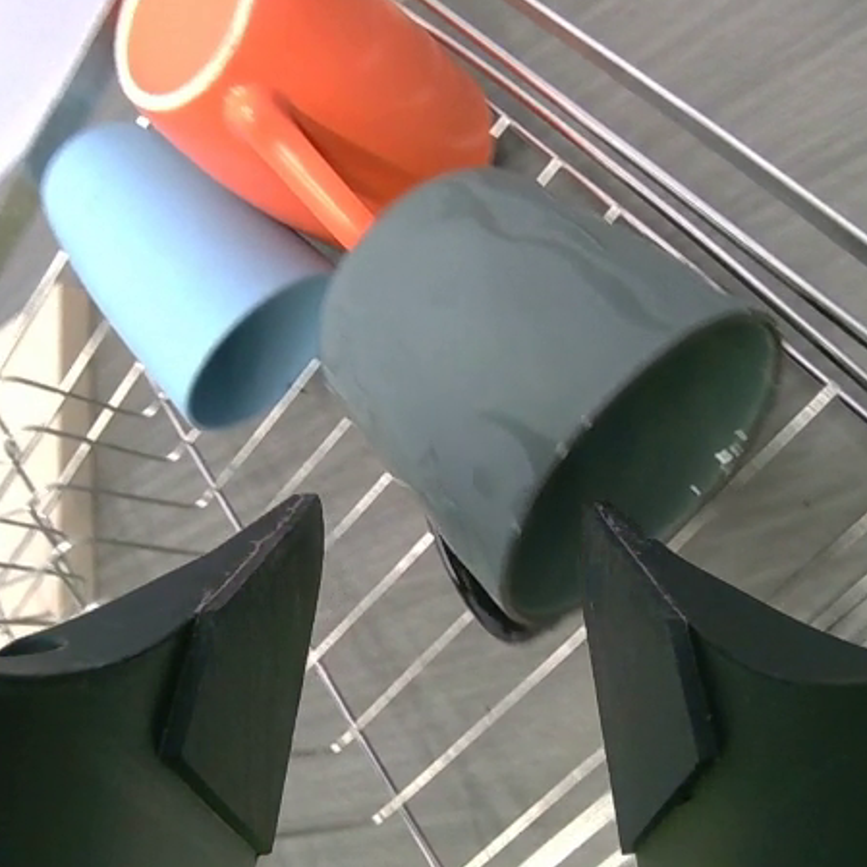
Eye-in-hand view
1. If the picture were flipped upside down, would the light blue cup be above the orange mug?
Yes
2. Does hugging the left side of the frame give less or more clearance from the orange mug than hugging the right side?
Less
3. Should the camera pan left to bring the light blue cup to the centre of the shot?
Yes
4. Cutting away the image from the top down, is the orange mug gone before the light blue cup?
Yes
